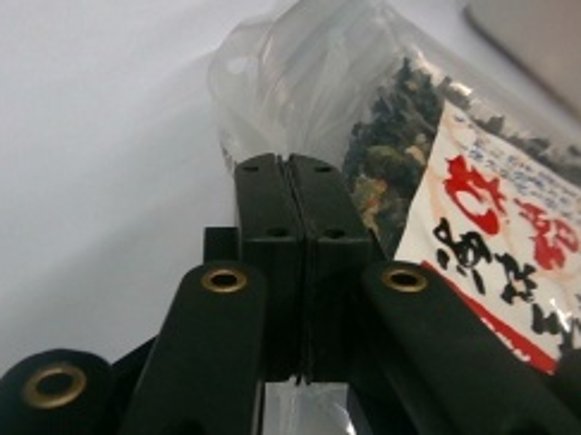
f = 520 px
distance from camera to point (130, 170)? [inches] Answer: 6.5 inches.
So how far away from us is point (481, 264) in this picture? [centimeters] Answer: 13.7 centimeters.
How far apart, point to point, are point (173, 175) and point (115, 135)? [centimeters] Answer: 2.4 centimeters.
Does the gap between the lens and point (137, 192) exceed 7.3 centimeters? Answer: Yes.
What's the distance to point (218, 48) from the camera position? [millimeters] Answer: 208 millimeters.
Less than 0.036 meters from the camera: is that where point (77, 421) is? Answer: No.
